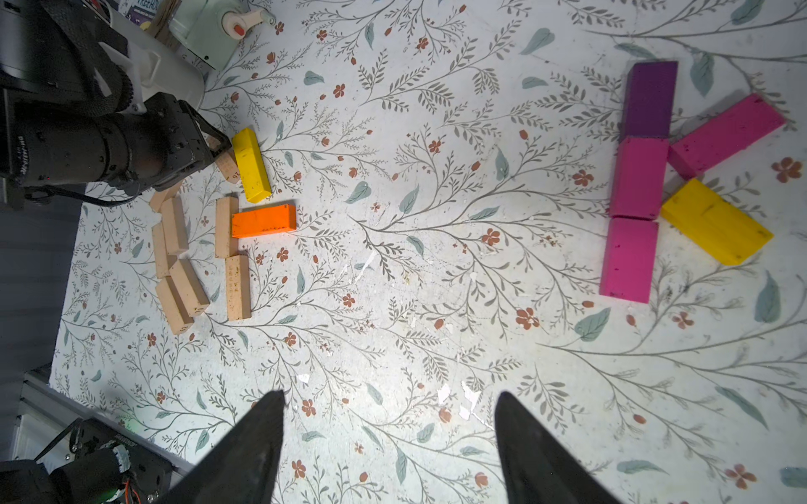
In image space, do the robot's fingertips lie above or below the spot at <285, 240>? below
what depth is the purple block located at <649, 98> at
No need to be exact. 23 centimeters
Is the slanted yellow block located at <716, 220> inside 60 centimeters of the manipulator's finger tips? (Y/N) Y
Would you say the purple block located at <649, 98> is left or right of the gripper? right
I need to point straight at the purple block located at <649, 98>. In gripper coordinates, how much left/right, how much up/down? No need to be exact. 21 centimeters to the right, then 9 centimeters up
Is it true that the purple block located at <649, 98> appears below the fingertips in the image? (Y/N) N
